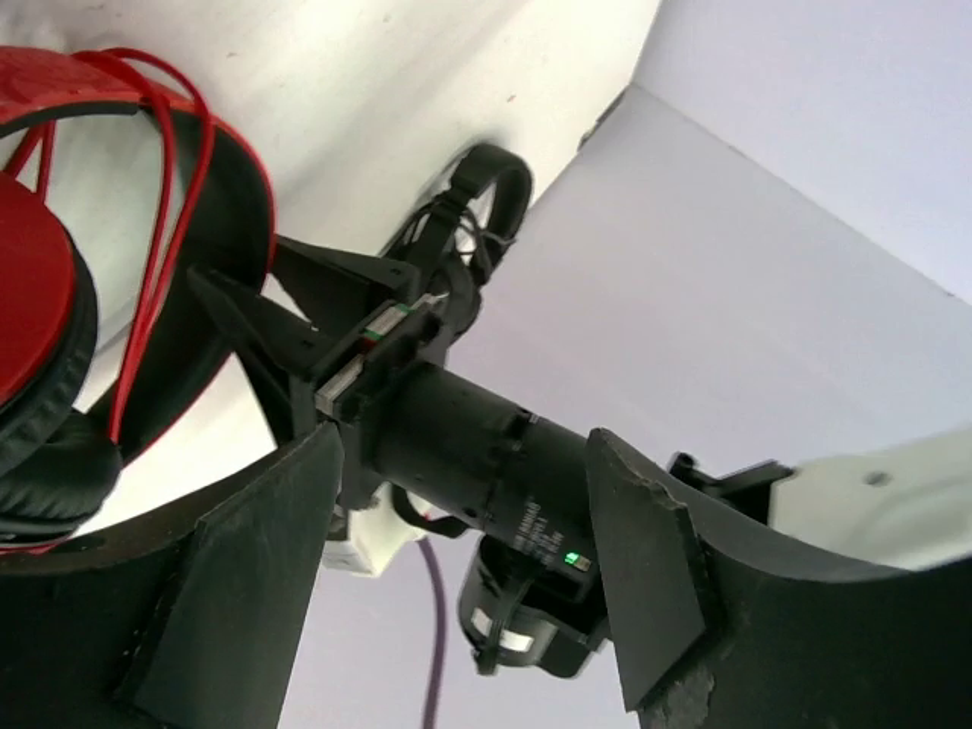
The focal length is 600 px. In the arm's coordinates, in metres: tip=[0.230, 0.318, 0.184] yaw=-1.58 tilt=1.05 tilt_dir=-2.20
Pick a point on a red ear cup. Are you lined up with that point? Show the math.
Red ear cup: pixel (32, 289)
Going straight down, the gripper lands: left of the picture
Error right in the picture ≈ -0.030 m, ignoring height (the point only appears right of the landing spot because of the viewpoint)
Error up in the picture ≈ 0.024 m
Picture right, in the arm's axes = (cos(yaw), sin(yaw)) = (cos(-1.58), sin(-1.58)) = (-0.009, -1.000)
Picture up, in the arm's axes = (-sin(yaw), cos(yaw)) = (1.000, -0.009)
Move = error right × picture right + error up × picture up = -0.030 × (-0.009, -1.000) + 0.024 × (1.000, -0.009) = (0.024, 0.030) m
Goal = tip + move = (0.230, 0.318) + (0.024, 0.030) = (0.254, 0.348) m
Distance to move = √(0.024² + 0.030²) = 0.038 m
Lined up (within 0.02 m)? 0.038 ≥ 0.02, so no
